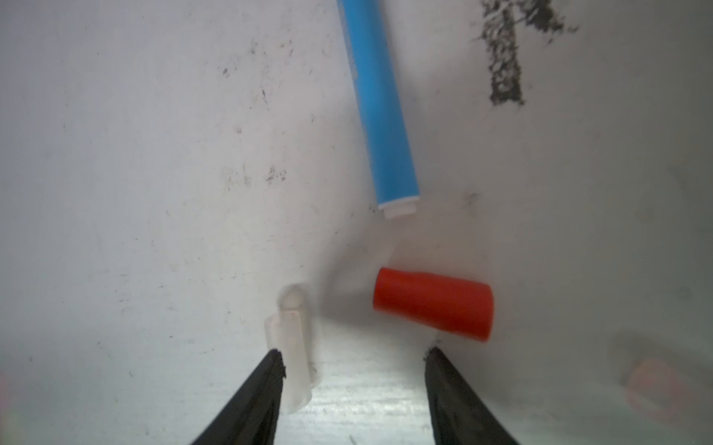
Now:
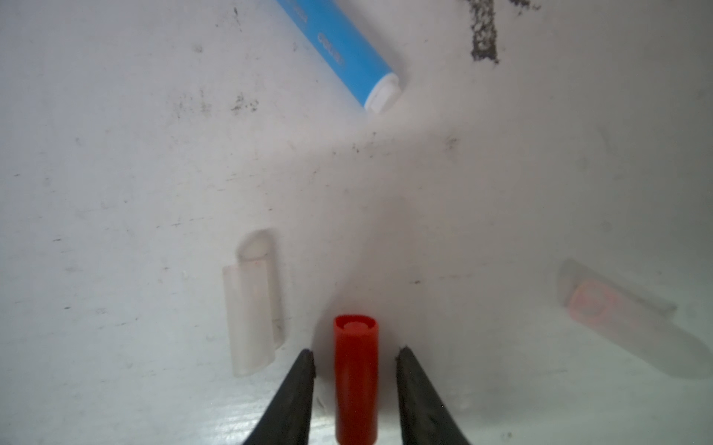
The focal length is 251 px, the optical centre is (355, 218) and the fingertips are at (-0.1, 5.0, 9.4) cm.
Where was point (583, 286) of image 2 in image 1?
[646, 366]
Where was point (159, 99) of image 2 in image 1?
[215, 175]
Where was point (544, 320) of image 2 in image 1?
[593, 398]
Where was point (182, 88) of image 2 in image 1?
[229, 165]
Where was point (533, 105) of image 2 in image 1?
[570, 147]
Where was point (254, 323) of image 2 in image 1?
[294, 365]
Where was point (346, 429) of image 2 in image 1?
out of view
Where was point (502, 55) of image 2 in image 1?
[528, 94]
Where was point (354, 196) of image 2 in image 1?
[373, 254]
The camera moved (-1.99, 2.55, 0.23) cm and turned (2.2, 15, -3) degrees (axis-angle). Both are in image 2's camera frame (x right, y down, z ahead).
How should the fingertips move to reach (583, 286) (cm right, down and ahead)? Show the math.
In image 1: (646, 366)
Lens distortion: small
With the camera's turn undone = (646, 366) rotated by (-2.2, -15, 3) degrees = (524, 357)
Disparity in y = 357 - 286 = 71 px
Pixels from centre = 357 - 218 = 139 px
Depth = (focal length * move down - pixels from centre * move ahead) / disparity = (251 * 2.55 - 139 * 0.23) / 71 = (640.05 - 31.97) / 71 = 608.08 / 71 = 8.6 cm
Right of the camera = (x - centre x) * depth / focal length = (583 - 355) * 8.6 / 251 = 7.8 cm
Down from the camera = (y - centre y) * depth / focal length = (286 - 218) * 8.6 / 251 = 2.3 cm
From the fingertips = (right, down, depth) - fingertips = (7.8, 2.3, 8.6) - (-0.1, 5.0, 9.4) = (7.9, -2.7, -0.8) cm
Between the fingers? no
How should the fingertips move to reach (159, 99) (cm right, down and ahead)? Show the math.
In image 1: (215, 175)
Lens distortion: small
With the camera's turn undone = (215, 175) rotated by (-2.2, -15, 3) degrees = (116, 166)
Disparity in y = 166 - 99 = 67 px
Pixels from centre = 166 - 218 = -52 px
Depth = (focal length * move down - pixels from centre * move ahead) / disparity = (251 * 2.55 - (-52) * 0.23) / 67 = (640.05 - (-11.96)) / 67 = 652.01 / 67 = 9.7 cm
Right of the camera ≈ -7.6 cm
Down from the camera ≈ -4.4 cm
From the fingertips = (right, down, depth) - fingertips = (-7.6, -4.4, 9.7) - (-0.1, 5.0, 9.4) = (-7.5, -9.4, 0.3) cm
Between the fingers? no
